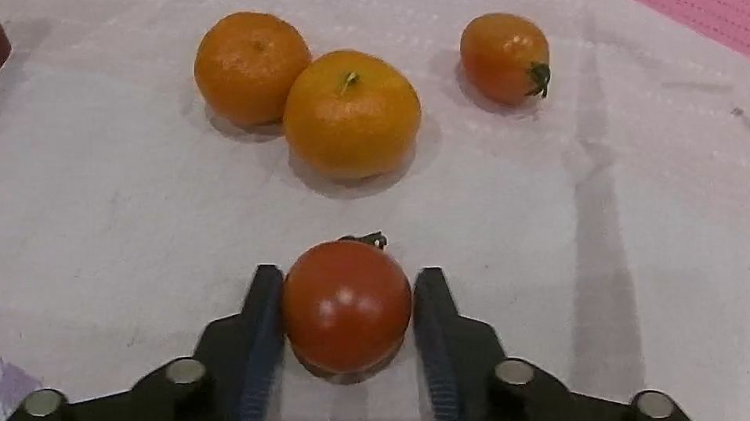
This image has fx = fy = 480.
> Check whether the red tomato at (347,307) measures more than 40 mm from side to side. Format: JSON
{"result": false}
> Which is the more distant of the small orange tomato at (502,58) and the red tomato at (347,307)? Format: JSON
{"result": "small orange tomato"}
